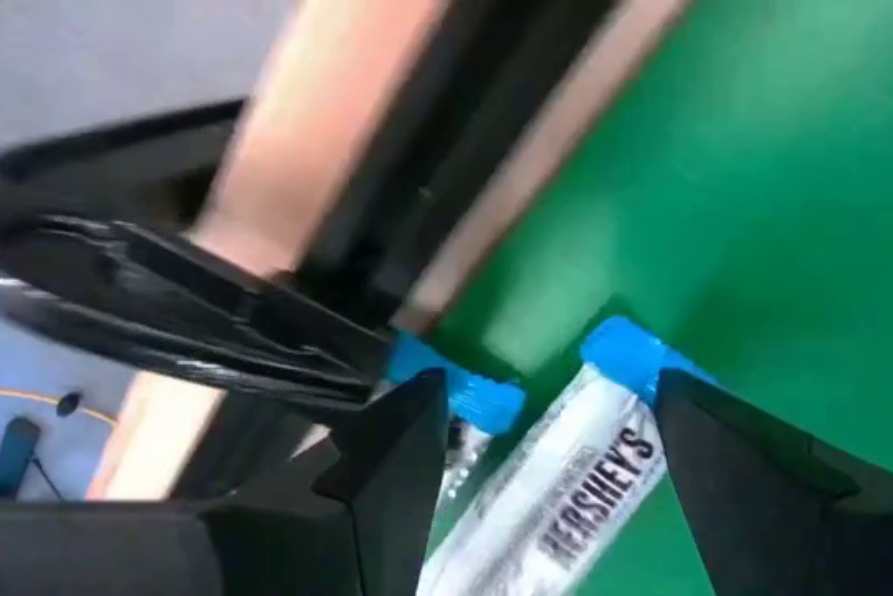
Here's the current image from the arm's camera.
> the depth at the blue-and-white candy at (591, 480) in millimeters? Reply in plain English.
The distance from the camera to the blue-and-white candy at (591, 480) is 108 millimetres.
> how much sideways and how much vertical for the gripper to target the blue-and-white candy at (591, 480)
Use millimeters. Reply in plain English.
Before approaching the blue-and-white candy at (591, 480), the arm must first move 6 millimetres right and 16 millimetres down.
